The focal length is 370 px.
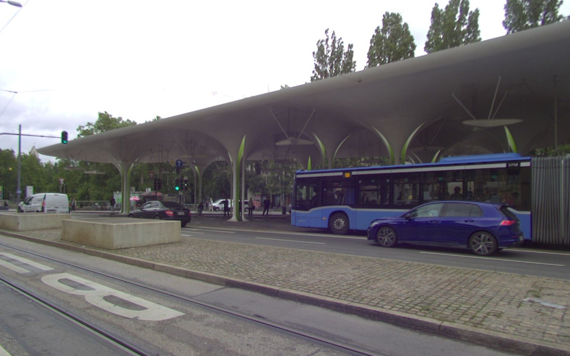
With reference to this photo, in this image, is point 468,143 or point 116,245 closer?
point 116,245

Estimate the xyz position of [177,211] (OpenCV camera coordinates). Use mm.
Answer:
(-5469, 1661, 18711)

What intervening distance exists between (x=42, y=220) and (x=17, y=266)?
9.58 meters

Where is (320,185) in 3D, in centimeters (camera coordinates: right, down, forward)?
(160, 34, 1681)

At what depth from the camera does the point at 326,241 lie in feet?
42.7

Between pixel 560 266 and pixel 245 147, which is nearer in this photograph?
pixel 560 266

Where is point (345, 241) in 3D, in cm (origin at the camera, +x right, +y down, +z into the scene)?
(210, 215, 1305)

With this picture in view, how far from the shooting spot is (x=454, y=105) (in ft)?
64.5

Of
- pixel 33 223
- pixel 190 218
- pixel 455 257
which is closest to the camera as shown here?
pixel 455 257

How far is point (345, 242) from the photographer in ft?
40.9

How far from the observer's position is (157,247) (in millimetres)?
9670

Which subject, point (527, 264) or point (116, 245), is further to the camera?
point (116, 245)

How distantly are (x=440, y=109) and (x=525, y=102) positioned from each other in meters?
4.68

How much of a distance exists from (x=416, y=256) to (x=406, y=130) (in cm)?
1248

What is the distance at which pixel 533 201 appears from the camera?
9.58 m

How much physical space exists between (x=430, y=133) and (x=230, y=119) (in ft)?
49.9

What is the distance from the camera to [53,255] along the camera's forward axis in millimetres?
9284

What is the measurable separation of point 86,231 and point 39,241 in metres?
2.86

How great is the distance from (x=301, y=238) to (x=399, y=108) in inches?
369

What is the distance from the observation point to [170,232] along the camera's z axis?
10.7 m

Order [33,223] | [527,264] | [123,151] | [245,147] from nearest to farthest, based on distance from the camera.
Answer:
[527,264]
[33,223]
[245,147]
[123,151]

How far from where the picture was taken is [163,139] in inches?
1378

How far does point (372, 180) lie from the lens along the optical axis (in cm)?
1529
